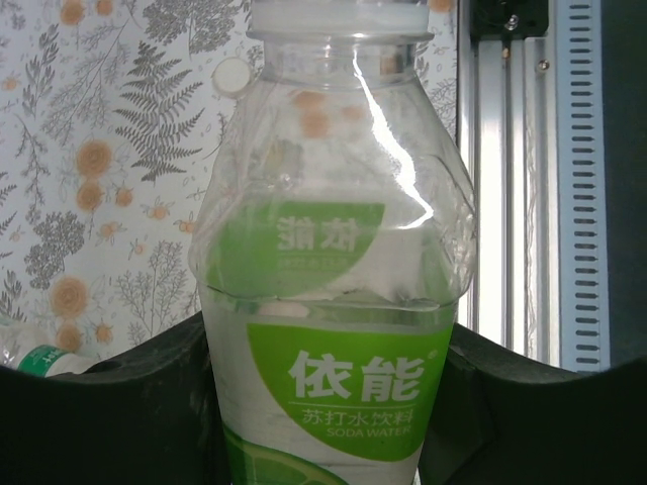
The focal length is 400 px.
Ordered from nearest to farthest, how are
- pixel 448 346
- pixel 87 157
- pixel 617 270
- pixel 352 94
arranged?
pixel 352 94 → pixel 448 346 → pixel 617 270 → pixel 87 157

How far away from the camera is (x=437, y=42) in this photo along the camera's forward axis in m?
0.390

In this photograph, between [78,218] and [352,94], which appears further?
[78,218]

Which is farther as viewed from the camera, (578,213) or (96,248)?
(96,248)

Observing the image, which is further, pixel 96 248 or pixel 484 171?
pixel 96 248

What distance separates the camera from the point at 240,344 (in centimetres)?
7.7

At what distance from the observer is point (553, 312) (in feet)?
1.145

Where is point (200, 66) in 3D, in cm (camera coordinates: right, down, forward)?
(-12.6, -18.7, 41.6)

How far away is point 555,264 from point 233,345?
359 millimetres

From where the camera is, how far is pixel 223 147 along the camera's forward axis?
1.311 feet

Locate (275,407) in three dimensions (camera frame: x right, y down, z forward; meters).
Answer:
(-0.009, 0.034, 0.081)

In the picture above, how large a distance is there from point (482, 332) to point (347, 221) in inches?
13.10

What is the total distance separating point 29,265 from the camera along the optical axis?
41.1 cm

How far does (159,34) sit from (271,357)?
1.513ft

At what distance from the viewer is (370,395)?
77 millimetres

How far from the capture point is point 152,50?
42.5 centimetres

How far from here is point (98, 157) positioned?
41.7cm

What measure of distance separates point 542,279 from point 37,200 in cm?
51.2

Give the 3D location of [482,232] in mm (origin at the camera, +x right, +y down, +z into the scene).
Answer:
(150, -10, 364)

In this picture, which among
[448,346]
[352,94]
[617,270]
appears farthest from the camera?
[617,270]

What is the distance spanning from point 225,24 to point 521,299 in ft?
1.327

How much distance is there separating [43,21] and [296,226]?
54.9cm

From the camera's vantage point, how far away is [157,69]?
42.2 cm
